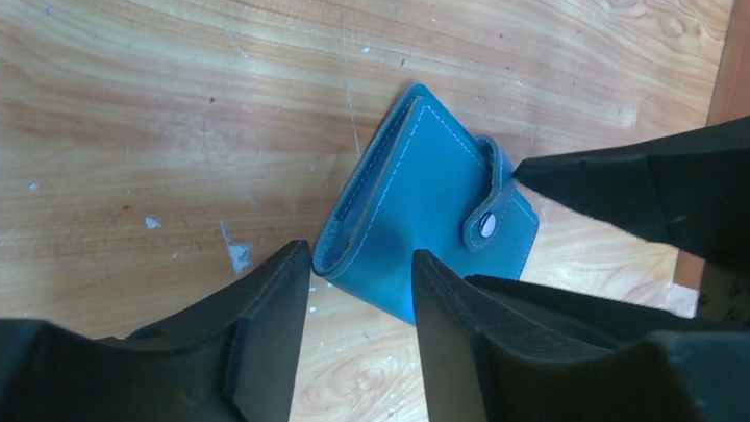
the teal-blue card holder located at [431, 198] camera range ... 16.3cm
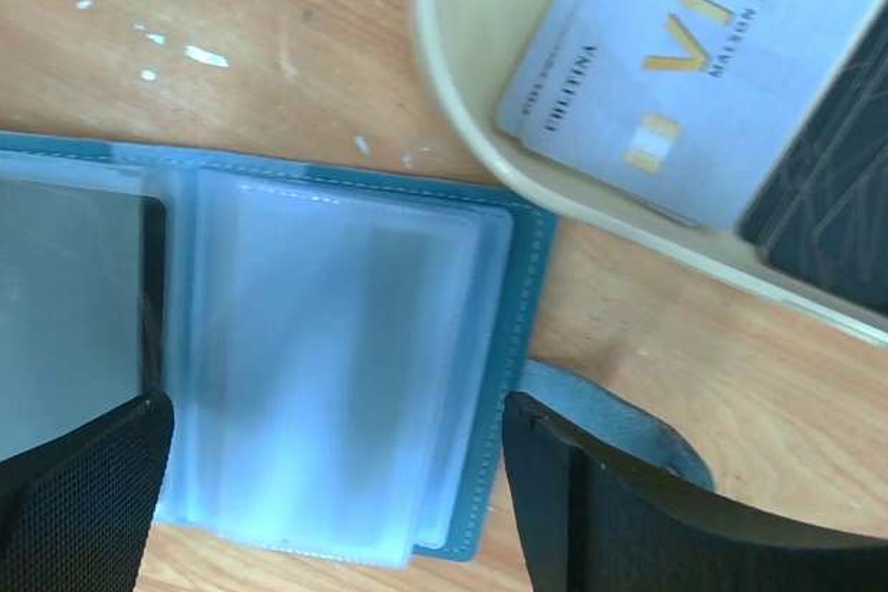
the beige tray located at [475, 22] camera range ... 13.1cm
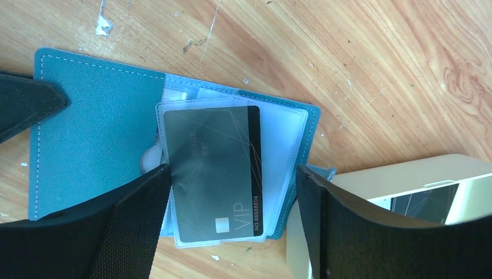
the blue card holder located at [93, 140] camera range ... 13.9cm
